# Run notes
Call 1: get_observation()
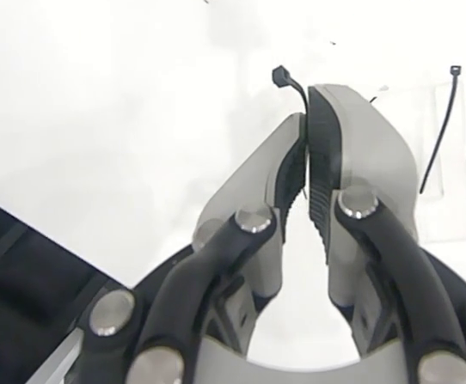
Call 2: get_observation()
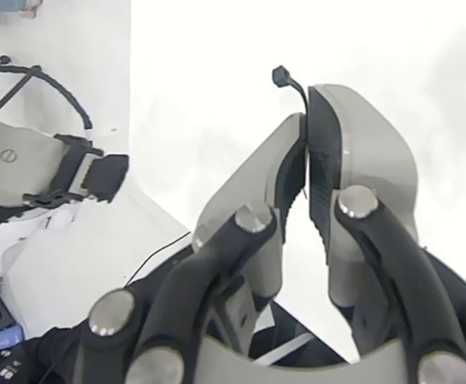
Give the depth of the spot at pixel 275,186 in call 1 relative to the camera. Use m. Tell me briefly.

Estimated at 0.096 m.

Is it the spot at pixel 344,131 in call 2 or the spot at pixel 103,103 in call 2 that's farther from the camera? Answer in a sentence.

The farther one is the spot at pixel 103,103 in call 2.

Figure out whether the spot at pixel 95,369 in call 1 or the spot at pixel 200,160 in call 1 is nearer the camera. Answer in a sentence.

It's the spot at pixel 95,369 in call 1.

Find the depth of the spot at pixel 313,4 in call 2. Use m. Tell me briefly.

Roughly 0.334 m from the viewpoint.

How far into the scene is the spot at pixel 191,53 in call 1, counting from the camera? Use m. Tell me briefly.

Roughly 0.233 m from the viewpoint.

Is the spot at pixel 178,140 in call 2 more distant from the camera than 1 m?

No.

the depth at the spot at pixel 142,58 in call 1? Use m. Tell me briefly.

0.241 m from the camera.

